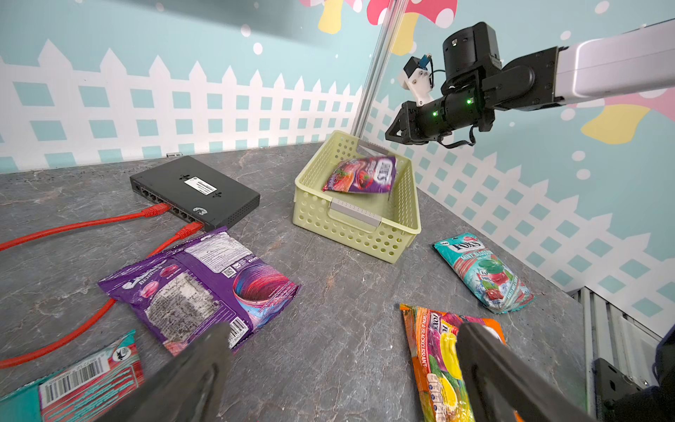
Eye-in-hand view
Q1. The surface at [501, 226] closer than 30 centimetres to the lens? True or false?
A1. false

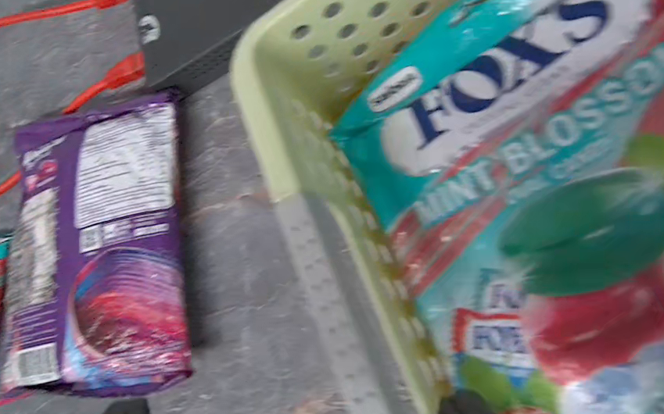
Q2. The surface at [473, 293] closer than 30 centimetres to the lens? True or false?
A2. true

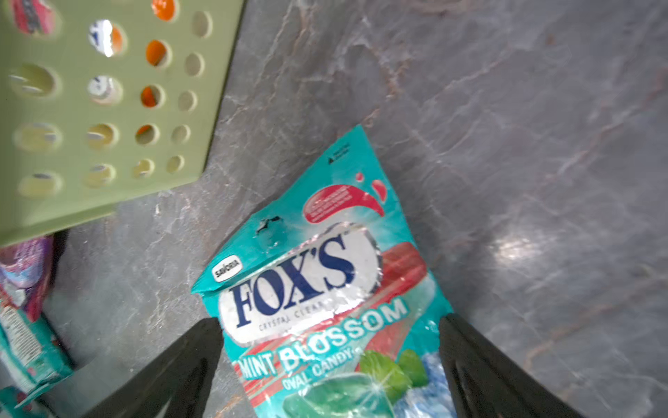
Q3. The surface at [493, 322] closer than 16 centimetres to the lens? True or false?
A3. true

